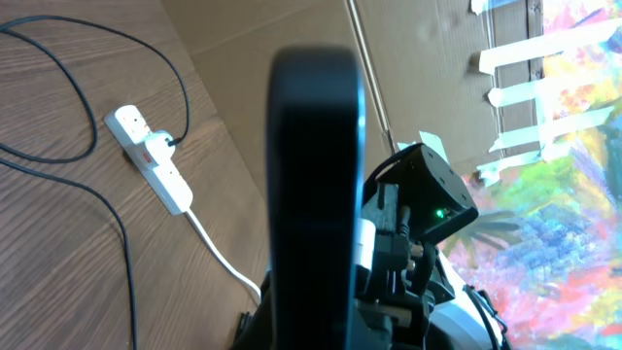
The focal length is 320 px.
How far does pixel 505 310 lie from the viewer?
3.972ft

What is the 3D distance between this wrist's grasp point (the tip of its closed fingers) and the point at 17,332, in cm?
38.7

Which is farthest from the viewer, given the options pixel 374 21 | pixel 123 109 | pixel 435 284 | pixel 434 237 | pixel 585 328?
pixel 585 328

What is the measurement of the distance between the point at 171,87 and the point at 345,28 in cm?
44.0

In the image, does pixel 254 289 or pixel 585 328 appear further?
pixel 585 328

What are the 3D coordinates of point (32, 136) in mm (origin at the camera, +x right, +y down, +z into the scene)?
(-343, -48, 384)

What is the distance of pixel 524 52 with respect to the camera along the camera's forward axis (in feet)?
2.591

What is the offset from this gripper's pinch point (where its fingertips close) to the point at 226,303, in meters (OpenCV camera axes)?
(-0.179, 0.238, 0.570)

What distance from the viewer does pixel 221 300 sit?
64.6 cm

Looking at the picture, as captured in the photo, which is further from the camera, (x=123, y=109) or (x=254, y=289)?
(x=254, y=289)

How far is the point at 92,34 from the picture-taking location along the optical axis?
0.528 m

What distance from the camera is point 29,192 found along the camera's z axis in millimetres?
361

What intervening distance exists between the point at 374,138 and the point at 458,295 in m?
0.626

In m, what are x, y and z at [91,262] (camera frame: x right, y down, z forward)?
(-0.287, 0.114, 0.407)

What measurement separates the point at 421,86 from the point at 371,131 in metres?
0.179

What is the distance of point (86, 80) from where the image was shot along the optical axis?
0.486 meters

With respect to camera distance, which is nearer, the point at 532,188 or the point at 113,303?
the point at 113,303

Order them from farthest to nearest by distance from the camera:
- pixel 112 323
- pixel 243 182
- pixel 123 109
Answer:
1. pixel 243 182
2. pixel 123 109
3. pixel 112 323

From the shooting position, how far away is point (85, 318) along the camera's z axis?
378 millimetres

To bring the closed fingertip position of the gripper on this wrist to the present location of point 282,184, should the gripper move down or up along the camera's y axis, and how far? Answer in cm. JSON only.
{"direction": "up", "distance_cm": 3.2}

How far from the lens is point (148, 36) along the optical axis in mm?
681

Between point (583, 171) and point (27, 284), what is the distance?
1268 millimetres

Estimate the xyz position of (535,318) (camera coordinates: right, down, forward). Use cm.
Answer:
(87.1, 55.9, 122.1)

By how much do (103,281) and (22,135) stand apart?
205 millimetres

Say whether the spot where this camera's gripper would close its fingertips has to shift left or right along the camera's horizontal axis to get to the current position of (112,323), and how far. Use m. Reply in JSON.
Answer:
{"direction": "left", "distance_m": 0.261}

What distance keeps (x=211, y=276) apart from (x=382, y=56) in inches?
26.11

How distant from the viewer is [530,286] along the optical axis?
1.143 meters
